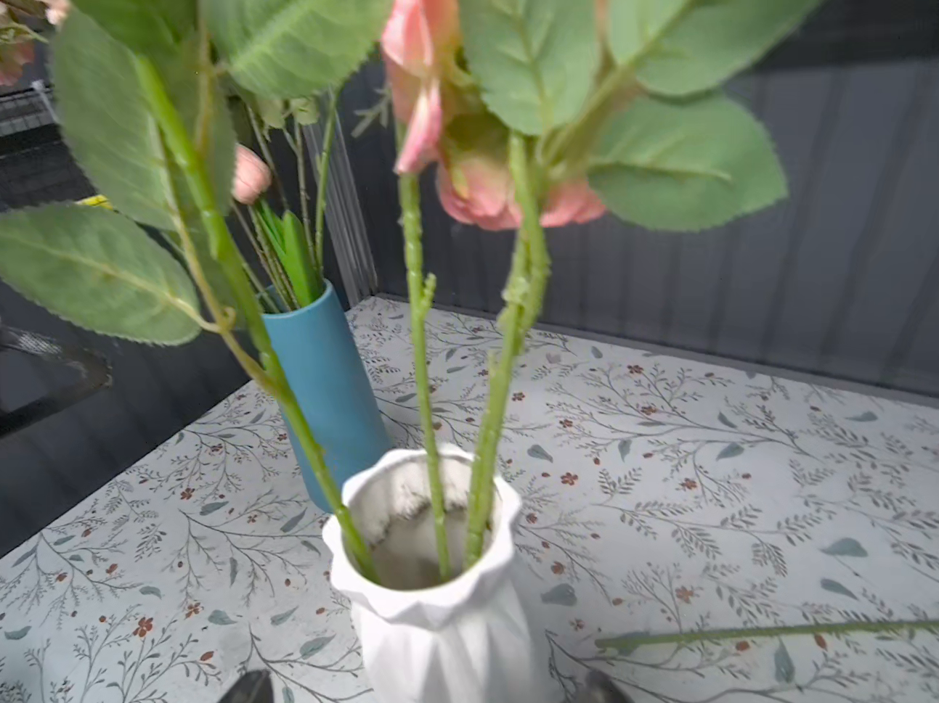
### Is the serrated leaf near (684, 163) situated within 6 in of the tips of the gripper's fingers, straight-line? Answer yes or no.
yes

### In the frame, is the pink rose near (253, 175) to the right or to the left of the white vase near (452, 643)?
left

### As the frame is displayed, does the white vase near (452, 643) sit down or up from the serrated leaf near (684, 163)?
down

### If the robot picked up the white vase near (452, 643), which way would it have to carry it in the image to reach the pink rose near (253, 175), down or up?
up

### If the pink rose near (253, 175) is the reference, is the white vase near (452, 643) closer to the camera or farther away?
closer

